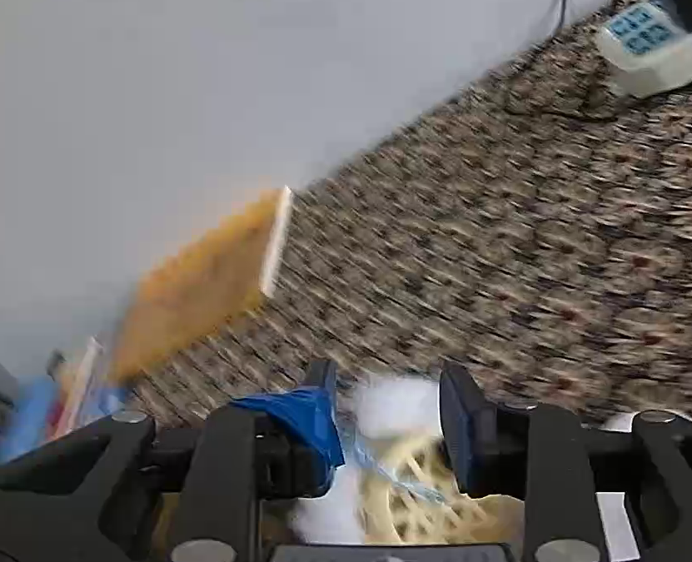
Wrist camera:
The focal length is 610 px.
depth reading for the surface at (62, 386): 76 cm
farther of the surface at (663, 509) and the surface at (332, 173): the surface at (332, 173)
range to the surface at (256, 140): 67 cm
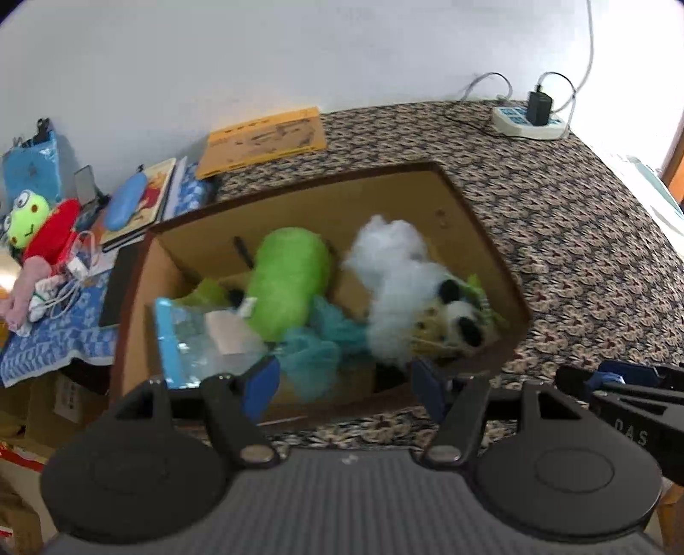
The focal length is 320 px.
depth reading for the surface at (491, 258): 24 cm
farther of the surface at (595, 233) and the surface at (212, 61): the surface at (212, 61)
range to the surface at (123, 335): 22 cm
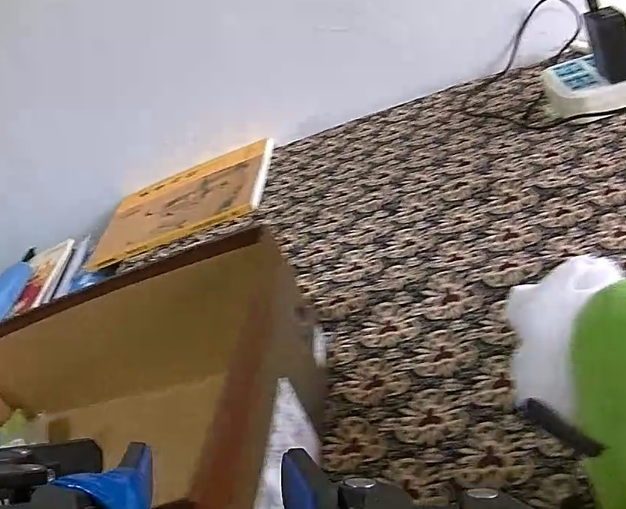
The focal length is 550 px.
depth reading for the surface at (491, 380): 32 cm
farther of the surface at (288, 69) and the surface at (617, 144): the surface at (288, 69)
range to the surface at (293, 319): 34 cm
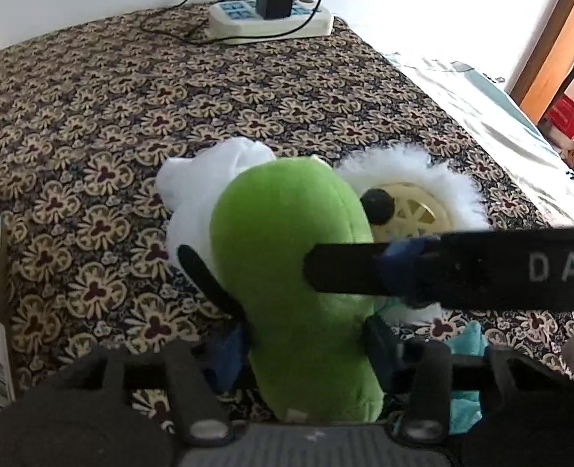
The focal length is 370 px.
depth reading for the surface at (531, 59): 104 cm
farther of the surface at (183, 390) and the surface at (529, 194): the surface at (529, 194)
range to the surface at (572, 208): 53 cm
